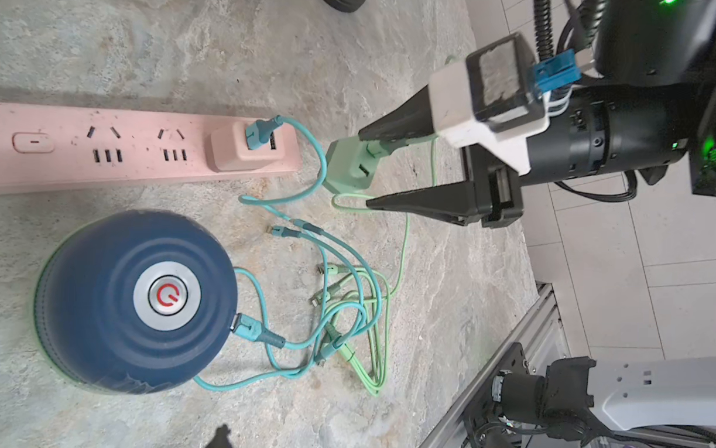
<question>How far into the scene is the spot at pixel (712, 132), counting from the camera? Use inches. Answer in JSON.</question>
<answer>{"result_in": 9}</answer>
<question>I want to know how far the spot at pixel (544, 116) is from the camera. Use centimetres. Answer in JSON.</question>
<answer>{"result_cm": 19}</answer>
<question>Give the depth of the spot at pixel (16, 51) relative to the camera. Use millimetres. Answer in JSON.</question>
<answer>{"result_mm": 244}</answer>
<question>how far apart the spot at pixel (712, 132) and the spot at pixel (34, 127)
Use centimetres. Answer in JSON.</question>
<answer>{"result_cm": 39}</answer>
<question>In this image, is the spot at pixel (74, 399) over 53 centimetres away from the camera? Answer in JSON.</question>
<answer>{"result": false}</answer>
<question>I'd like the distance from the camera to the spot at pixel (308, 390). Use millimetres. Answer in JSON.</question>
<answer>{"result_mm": 357}</answer>
